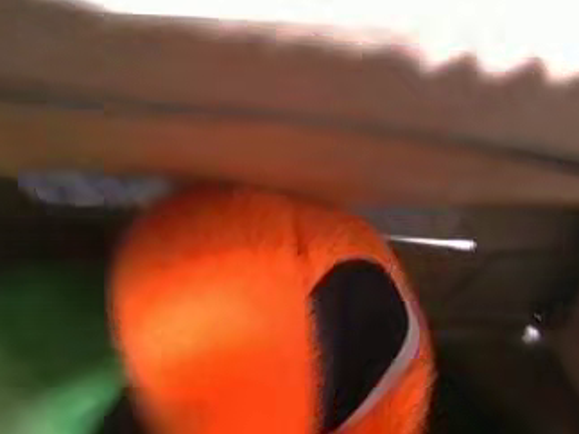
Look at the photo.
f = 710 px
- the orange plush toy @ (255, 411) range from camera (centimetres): 6.2
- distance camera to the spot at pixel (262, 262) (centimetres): 6.8
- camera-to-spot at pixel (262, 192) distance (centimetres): 7.4
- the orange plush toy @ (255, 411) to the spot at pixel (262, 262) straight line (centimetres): 1.4
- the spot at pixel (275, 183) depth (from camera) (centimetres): 7.4
